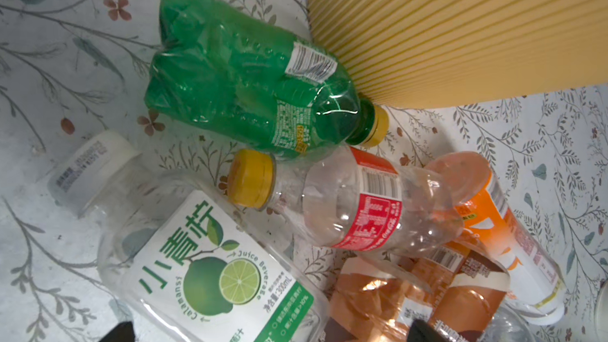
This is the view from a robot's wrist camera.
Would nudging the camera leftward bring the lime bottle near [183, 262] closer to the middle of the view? yes
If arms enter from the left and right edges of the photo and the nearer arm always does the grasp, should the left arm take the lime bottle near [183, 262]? yes
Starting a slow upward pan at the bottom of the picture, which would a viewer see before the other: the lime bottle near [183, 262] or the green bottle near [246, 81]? the lime bottle
